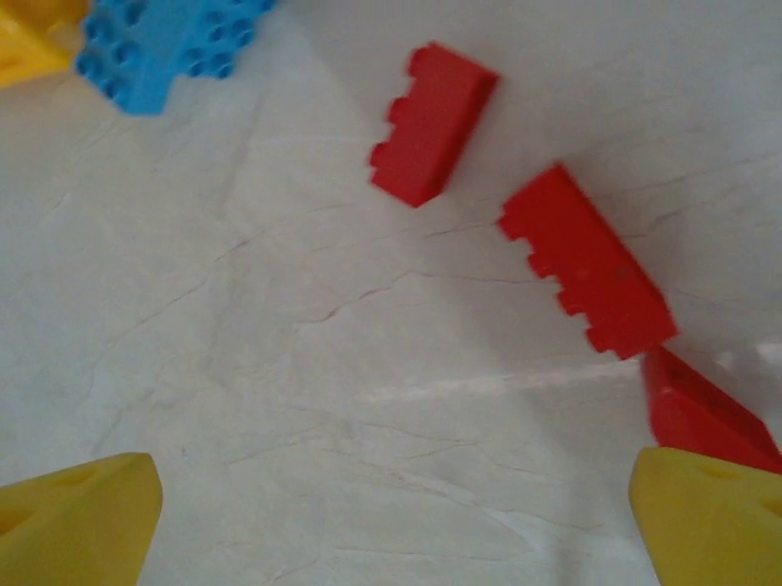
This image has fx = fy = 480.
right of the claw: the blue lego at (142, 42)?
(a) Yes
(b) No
b
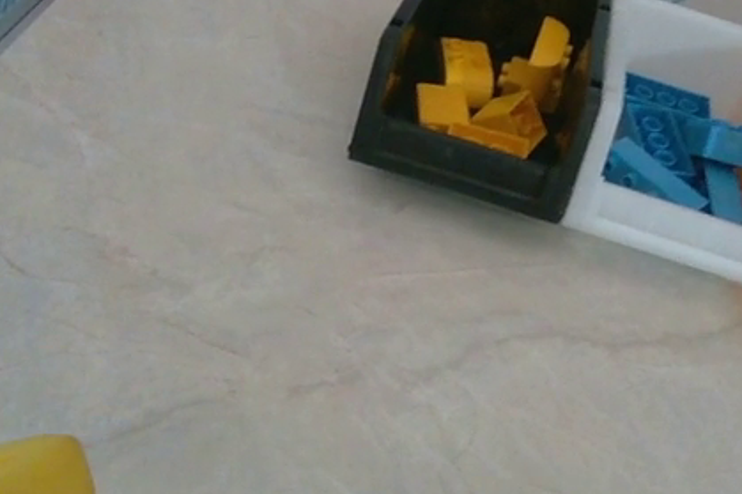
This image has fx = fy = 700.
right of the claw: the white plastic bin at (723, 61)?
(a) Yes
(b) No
a
